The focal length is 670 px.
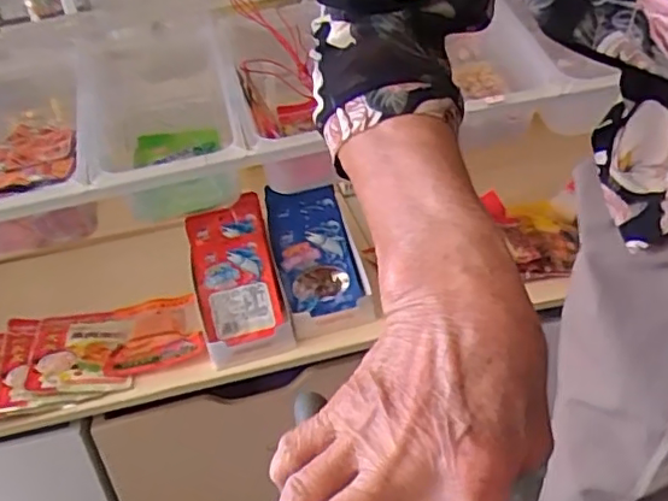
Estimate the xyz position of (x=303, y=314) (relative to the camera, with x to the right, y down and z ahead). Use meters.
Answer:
(-0.045, 0.094, 0.977)

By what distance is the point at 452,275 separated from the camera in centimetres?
26.5

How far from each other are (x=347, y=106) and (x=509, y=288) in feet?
0.433

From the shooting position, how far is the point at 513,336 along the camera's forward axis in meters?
0.250

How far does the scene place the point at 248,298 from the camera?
99.3cm

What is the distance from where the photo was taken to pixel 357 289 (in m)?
1.029

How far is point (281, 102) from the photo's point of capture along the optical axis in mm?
977

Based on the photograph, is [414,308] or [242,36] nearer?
[414,308]

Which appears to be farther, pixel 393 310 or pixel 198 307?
pixel 198 307

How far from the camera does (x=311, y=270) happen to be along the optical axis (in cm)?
104.0

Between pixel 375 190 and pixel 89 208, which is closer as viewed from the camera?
pixel 375 190

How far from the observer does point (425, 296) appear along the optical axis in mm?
266

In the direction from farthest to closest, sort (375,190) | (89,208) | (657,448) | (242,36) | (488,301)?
(242,36) → (89,208) → (657,448) → (375,190) → (488,301)

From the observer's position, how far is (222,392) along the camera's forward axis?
3.131 feet

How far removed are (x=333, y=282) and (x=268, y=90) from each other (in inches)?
11.84

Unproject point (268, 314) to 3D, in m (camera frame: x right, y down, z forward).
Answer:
(-0.096, 0.095, 0.986)

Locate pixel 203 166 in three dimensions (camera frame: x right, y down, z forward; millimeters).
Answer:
(-166, -106, 851)

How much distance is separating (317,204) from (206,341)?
291mm

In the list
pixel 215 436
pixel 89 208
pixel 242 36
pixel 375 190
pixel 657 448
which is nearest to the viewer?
pixel 375 190

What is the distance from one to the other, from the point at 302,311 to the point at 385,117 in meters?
0.689

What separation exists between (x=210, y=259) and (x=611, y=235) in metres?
0.661

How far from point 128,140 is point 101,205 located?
157 millimetres

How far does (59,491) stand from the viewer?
974mm
